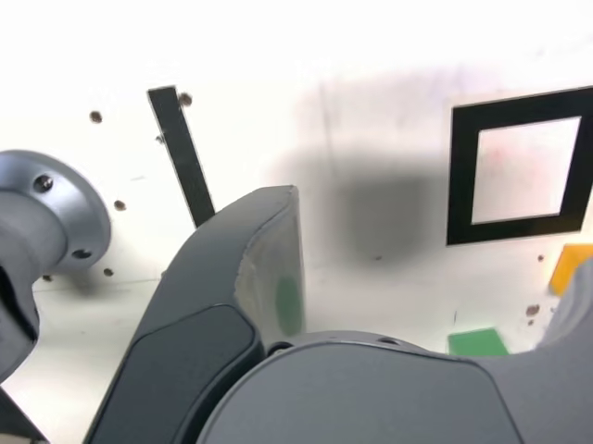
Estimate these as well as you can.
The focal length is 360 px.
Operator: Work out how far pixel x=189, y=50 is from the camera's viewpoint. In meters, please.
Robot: Approximately 0.218 m.
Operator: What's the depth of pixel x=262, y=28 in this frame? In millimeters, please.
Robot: Approximately 211 mm.
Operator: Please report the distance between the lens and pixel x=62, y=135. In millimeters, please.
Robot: Approximately 249 mm.
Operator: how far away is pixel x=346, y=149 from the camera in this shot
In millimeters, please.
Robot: Approximately 244 mm.
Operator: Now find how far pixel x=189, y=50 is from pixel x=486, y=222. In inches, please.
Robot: Approximately 9.3 in.
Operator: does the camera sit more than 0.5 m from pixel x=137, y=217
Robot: No.
